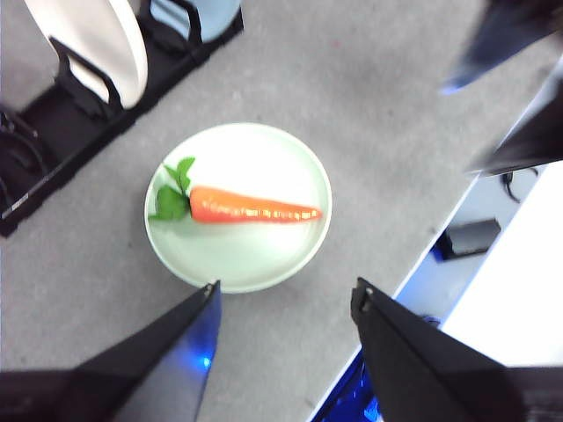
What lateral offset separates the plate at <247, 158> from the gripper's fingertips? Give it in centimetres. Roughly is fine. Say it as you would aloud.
Five centimetres to the left.
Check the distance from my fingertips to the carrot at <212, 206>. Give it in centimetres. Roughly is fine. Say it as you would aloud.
Thirty centimetres.
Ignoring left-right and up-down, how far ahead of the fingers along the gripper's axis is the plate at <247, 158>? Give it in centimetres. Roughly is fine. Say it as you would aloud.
Thirty-six centimetres.
